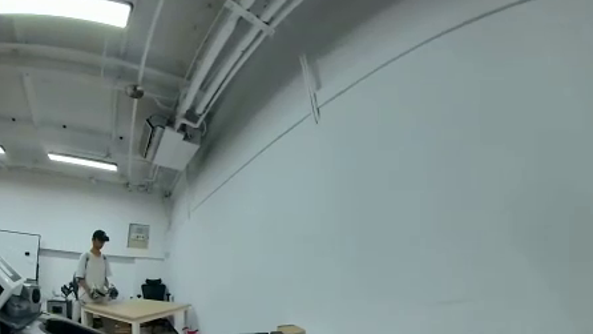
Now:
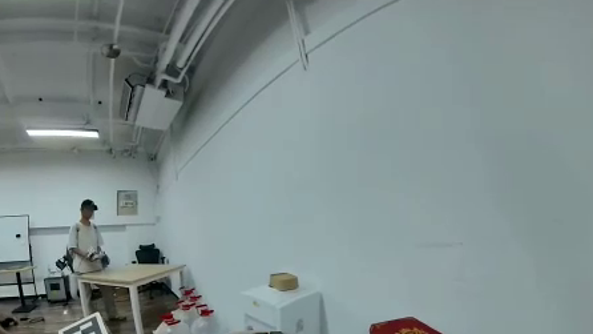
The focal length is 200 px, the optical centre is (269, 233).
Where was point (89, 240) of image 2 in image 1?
[98, 270]
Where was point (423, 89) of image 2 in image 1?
[431, 144]
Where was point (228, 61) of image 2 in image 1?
[243, 110]
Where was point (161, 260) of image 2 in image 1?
[166, 296]
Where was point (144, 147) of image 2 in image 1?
[159, 183]
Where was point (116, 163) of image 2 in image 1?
[131, 196]
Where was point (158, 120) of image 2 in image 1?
[175, 160]
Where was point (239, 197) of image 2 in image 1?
[250, 243]
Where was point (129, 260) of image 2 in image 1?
[135, 293]
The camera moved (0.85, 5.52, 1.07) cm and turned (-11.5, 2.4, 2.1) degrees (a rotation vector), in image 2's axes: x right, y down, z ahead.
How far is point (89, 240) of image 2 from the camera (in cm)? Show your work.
In image 1: (98, 270)
Lens distortion: too large to triangulate
Estimated depth: about 211.1 cm
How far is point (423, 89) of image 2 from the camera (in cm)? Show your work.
In image 1: (431, 144)
Lens distortion: too large to triangulate
Estimated depth: about 54.5 cm
